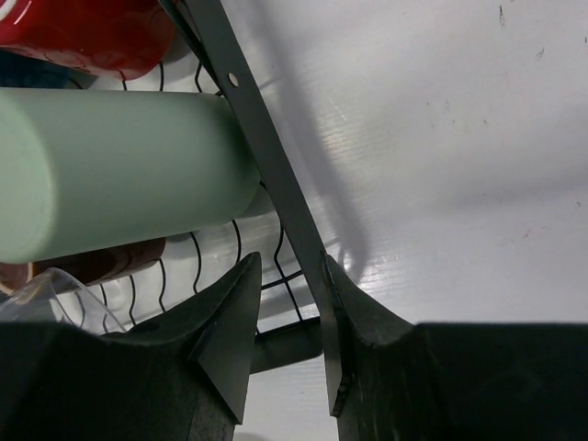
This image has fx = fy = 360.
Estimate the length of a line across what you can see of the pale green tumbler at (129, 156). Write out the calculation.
True size ≈ 6.5 cm
Edge pixels: (129, 92), (129, 243)
Size in the image = 243 − 92 = 151 px
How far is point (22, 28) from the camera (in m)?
0.17
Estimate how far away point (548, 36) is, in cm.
19.0
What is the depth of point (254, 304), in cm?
13.7
